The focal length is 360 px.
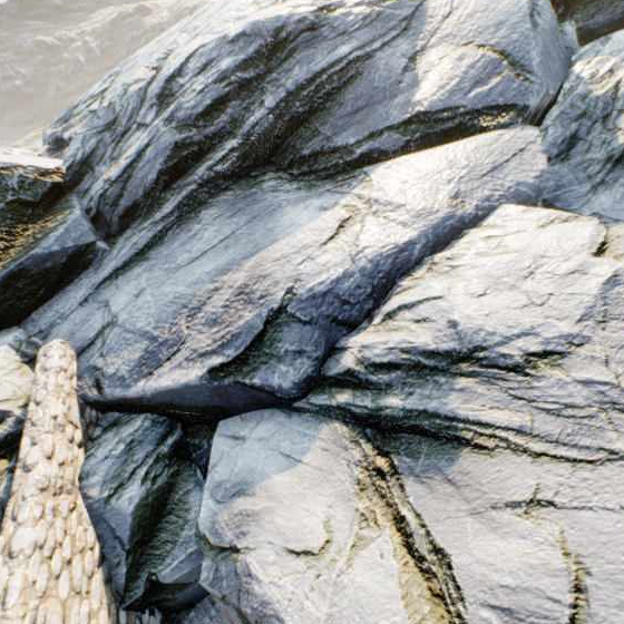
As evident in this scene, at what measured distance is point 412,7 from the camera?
958 centimetres

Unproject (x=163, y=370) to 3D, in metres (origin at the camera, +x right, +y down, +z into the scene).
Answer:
(-2.48, 0.97, 5.87)

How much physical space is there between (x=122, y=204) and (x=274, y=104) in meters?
4.67

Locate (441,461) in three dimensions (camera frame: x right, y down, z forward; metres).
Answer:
(1.39, 1.61, 3.91)

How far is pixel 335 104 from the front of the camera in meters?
8.96

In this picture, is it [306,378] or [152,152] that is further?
[152,152]

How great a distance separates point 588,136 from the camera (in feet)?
26.5

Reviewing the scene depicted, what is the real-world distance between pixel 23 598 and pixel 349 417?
4000 millimetres

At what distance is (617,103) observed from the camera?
26.0ft

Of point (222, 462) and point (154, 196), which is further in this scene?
point (154, 196)

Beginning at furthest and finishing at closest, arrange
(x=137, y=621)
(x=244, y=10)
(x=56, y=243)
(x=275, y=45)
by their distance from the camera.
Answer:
(x=244, y=10), (x=275, y=45), (x=56, y=243), (x=137, y=621)

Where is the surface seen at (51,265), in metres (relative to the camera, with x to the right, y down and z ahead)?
(-6.44, -1.14, 8.59)

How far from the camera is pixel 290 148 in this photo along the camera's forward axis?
8.96 metres

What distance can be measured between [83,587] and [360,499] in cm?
364

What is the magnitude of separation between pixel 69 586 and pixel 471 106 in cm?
1038

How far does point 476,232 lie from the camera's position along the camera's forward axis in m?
5.56

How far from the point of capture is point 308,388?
18.0 feet

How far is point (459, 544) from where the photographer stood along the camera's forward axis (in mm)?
3317

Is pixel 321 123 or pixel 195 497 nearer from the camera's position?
pixel 195 497

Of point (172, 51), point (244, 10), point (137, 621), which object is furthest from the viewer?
point (172, 51)

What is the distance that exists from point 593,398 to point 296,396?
350cm

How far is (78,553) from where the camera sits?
182 inches

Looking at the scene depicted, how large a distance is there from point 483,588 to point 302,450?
8.10 ft
